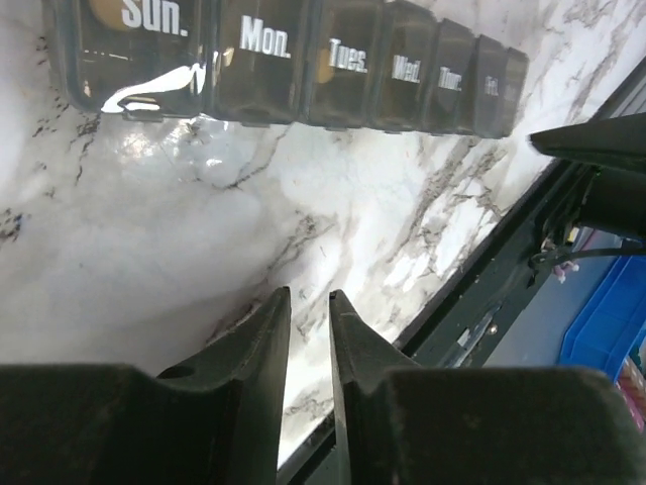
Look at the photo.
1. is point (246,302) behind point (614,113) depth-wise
no
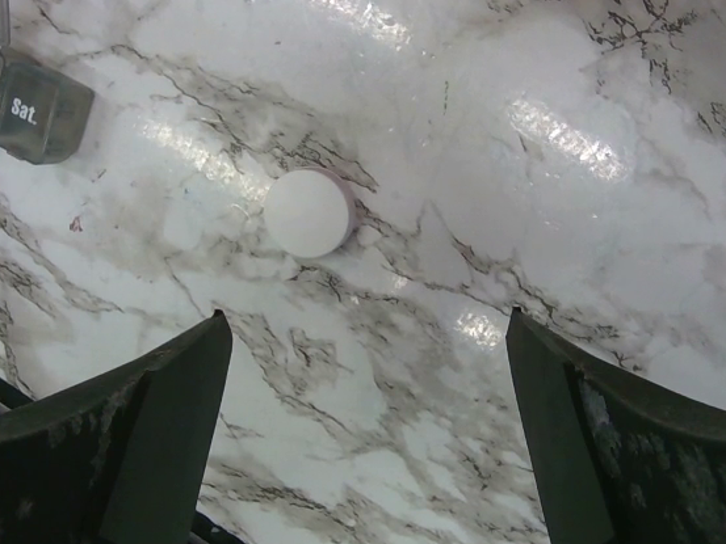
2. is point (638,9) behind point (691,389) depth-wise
no
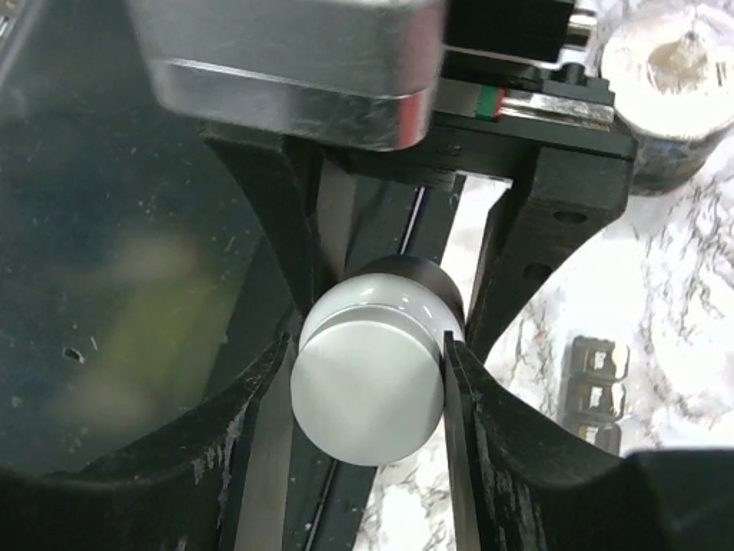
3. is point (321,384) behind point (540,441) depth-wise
yes
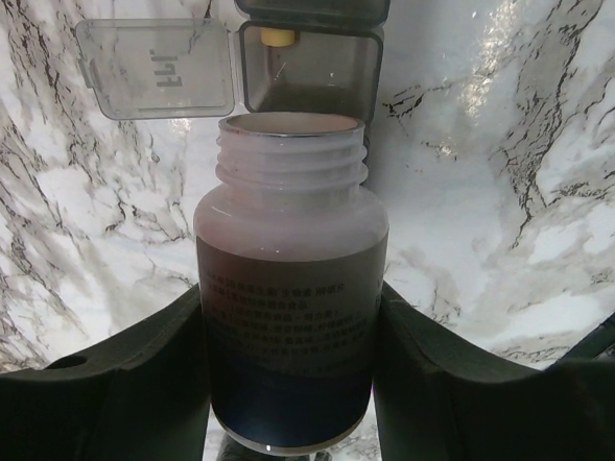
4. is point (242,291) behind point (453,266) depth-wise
no
